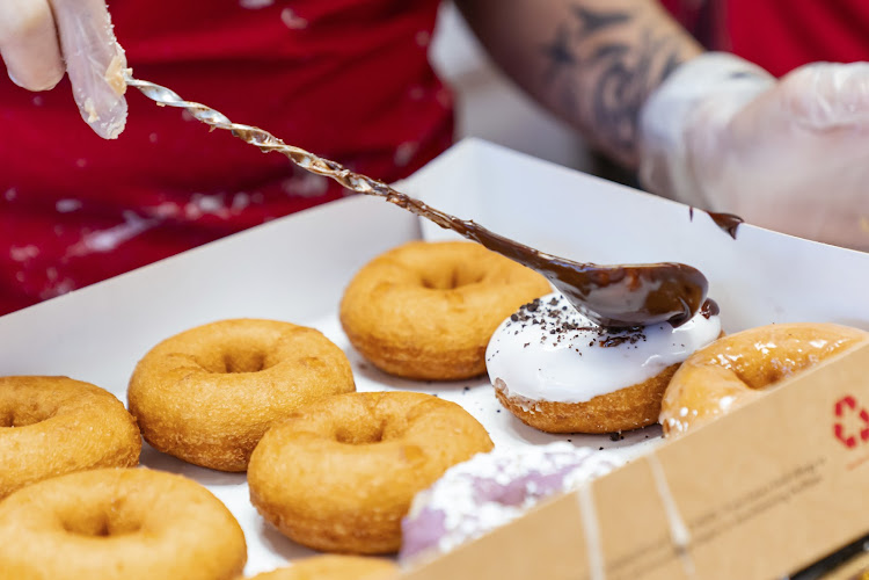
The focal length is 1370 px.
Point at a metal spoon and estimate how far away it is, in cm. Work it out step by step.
Location: (566, 275)
Edge pixels: (125, 80), (691, 317)
Size in the image = √((691 - 125)² + (317 - 80)²) = 614 px
Physical size ≈ 22.3 cm
Distance from the camera = focal length × physical size / size in the image = 1370 × 22.3 / 614 = 49.8 cm
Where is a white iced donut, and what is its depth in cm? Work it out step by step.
Location: (588, 365)
Edge pixels: (490, 372), (720, 333)
Size in the image = √((720 - 490)² + (372 - 333)²) = 233 px
Physical size ≈ 8.7 cm
Distance from the camera = focal length × physical size / size in the image = 1370 × 8.7 / 233 = 51.2 cm
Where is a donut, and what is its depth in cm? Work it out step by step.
Location: (357, 466)
Edge pixels: (255, 506), (475, 420)
Size in the image = √((475 - 255)² + (506 - 420)²) = 236 px
Physical size ≈ 7.9 cm
Distance from the camera = focal length × physical size / size in the image = 1370 × 7.9 / 236 = 45.9 cm
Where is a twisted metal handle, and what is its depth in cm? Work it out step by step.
Location: (285, 149)
Edge pixels: (125, 79), (447, 220)
Size in the image = √((447 - 125)² + (220 - 79)²) = 352 px
Physical size ≈ 13.3 cm
Distance from the camera = focal length × physical size / size in the image = 1370 × 13.3 / 352 = 51.8 cm
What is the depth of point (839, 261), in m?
0.51
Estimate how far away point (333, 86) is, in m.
0.65
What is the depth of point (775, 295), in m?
0.53
